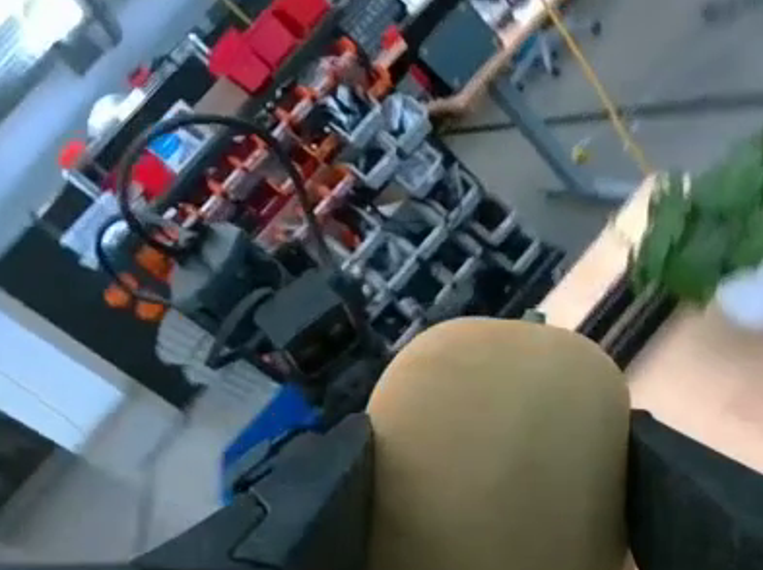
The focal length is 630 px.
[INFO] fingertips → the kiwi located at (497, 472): 2 centimeters
